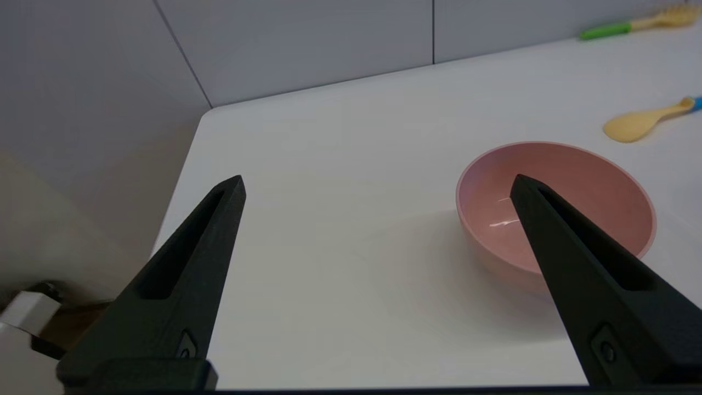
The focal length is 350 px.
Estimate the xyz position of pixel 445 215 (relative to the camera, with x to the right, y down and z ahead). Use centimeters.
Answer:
(9.8, 1.4, 39.0)

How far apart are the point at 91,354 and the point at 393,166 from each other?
411 millimetres

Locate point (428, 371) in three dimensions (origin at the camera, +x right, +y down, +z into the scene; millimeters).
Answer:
(59, 138, 289)

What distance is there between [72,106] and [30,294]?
90.3 centimetres

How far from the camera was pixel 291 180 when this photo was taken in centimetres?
46.9

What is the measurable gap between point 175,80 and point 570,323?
0.654m

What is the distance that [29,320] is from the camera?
1095 millimetres

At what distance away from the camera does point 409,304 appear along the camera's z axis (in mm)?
329

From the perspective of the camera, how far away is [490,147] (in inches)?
17.74

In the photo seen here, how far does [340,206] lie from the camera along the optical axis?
1.393 feet

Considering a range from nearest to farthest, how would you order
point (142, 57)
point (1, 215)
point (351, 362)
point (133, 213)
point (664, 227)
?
1. point (351, 362)
2. point (664, 227)
3. point (142, 57)
4. point (133, 213)
5. point (1, 215)

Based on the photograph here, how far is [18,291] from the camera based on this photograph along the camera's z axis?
1.123 meters

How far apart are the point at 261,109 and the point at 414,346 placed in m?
0.461

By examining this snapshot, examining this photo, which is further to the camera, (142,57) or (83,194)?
(83,194)

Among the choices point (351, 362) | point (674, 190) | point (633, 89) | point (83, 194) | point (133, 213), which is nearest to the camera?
point (351, 362)

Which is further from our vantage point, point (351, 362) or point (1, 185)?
point (1, 185)

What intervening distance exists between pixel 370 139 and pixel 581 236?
42.2cm

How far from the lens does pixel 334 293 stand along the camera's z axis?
0.350 m

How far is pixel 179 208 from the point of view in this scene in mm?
472

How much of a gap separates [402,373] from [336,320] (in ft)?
0.250

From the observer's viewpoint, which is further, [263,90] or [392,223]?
[263,90]

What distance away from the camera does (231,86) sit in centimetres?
60.8

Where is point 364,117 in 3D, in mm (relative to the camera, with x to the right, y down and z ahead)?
(13, -129, 538)
